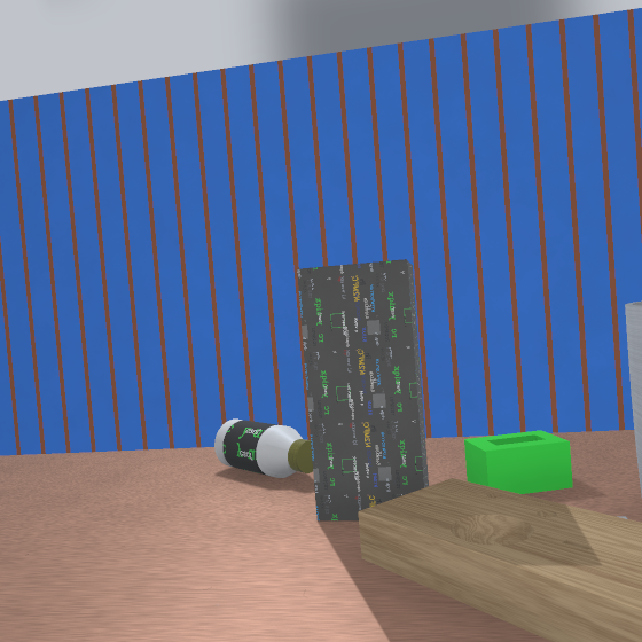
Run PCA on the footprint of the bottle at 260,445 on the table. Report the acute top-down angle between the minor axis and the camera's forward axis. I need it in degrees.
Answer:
46 deg
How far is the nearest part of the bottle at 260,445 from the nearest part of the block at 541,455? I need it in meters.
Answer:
0.13 meters
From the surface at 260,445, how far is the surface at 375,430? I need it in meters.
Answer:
0.16 meters
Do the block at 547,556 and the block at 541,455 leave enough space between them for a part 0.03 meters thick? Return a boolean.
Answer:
True
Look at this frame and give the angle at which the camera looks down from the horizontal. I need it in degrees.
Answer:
2 deg
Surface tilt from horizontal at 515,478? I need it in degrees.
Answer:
90 deg
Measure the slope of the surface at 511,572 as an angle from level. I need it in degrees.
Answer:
89 deg
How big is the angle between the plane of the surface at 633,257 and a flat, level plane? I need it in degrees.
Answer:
90 deg
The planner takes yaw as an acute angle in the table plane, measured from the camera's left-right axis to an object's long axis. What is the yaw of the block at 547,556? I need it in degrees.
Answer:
53 deg
